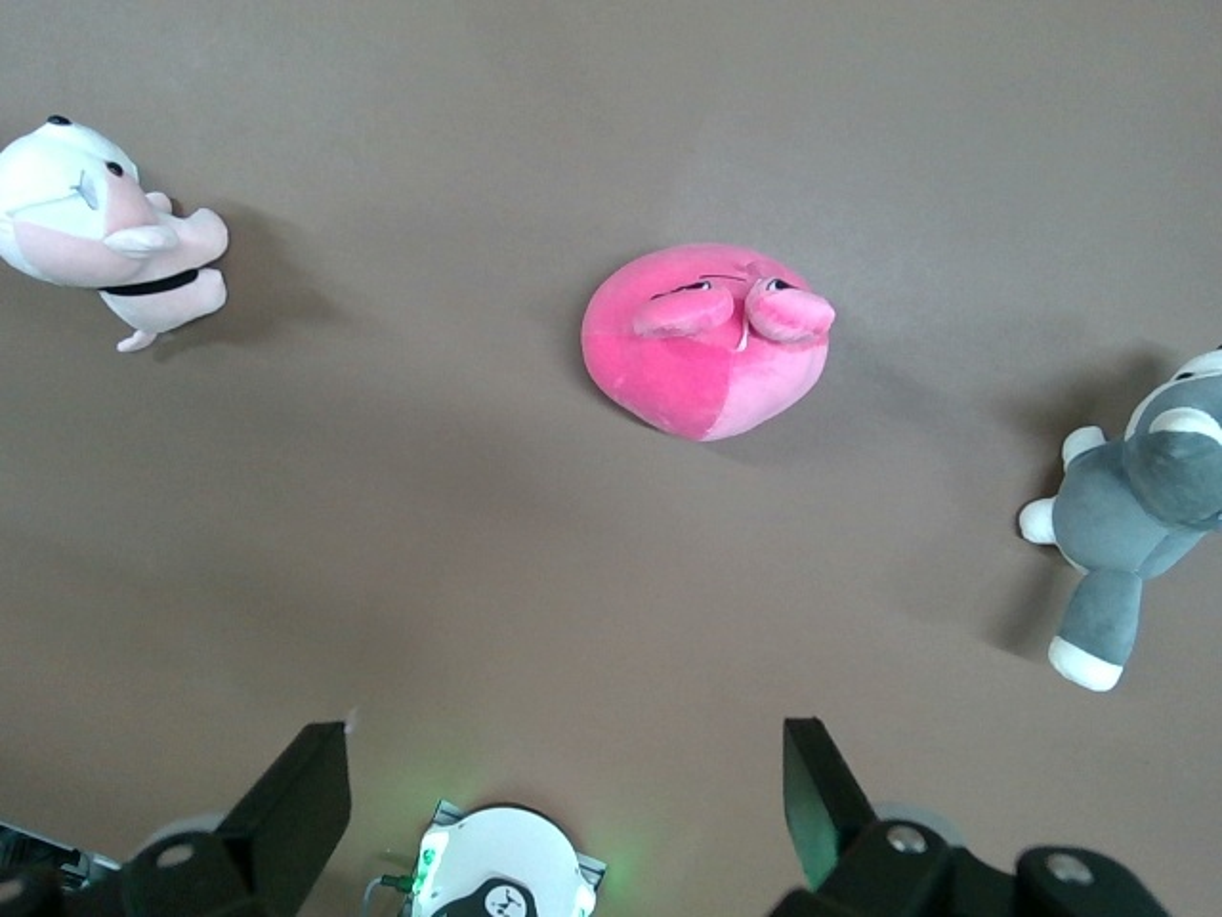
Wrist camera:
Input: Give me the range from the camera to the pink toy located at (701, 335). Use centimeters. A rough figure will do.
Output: About 50cm.
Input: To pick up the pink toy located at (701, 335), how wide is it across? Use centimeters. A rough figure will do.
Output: About 18cm.
